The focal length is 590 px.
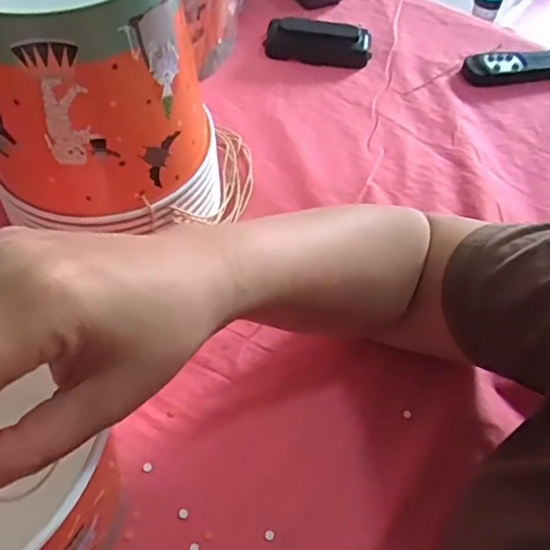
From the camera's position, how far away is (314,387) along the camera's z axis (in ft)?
1.276

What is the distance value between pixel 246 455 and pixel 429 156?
0.308m

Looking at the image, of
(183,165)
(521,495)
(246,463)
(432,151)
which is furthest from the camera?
(432,151)

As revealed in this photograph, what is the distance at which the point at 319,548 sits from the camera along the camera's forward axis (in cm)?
33.7

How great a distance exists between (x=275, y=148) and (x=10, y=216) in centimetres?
22.3

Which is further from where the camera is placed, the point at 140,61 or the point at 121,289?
the point at 140,61

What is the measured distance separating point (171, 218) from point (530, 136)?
0.359 meters

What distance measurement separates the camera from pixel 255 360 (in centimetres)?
39.9

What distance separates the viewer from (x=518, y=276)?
0.306m

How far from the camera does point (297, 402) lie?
38.5 centimetres

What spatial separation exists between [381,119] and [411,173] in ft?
0.245

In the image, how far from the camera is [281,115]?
1.814 ft

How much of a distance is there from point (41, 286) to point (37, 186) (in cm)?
22.6

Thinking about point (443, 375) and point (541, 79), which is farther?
point (541, 79)

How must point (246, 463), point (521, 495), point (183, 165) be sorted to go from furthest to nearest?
point (183, 165)
point (246, 463)
point (521, 495)

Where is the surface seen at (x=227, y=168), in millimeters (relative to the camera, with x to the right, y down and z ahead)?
(-41, -91, 506)

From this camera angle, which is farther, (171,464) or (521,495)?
(171,464)

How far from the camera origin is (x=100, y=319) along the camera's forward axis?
182 millimetres

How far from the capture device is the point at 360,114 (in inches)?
21.91

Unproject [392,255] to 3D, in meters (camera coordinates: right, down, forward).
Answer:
(0.067, -0.011, 0.338)

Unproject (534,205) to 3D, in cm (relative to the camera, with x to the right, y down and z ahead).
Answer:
(21.9, -5.9, 50.0)

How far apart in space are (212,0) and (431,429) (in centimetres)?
40.3

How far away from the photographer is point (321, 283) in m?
0.294
